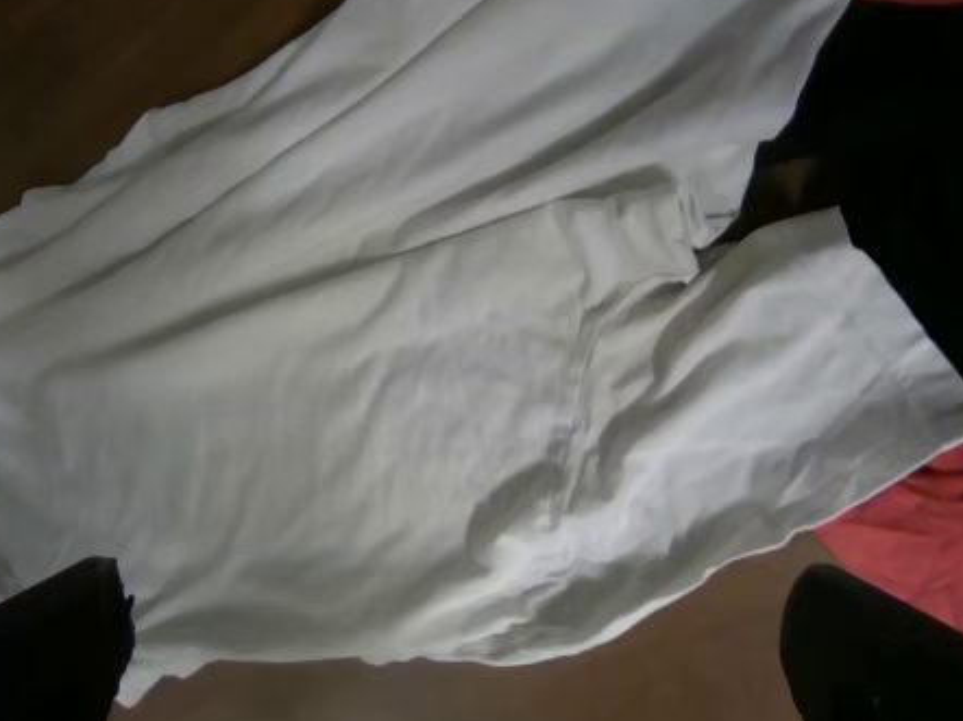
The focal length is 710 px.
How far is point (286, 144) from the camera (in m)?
0.391
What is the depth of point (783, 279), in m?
0.337
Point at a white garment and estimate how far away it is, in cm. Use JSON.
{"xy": [338, 367], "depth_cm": 39.8}
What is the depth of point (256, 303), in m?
0.411
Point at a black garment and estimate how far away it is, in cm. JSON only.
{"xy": [937, 110], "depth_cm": 29.1}
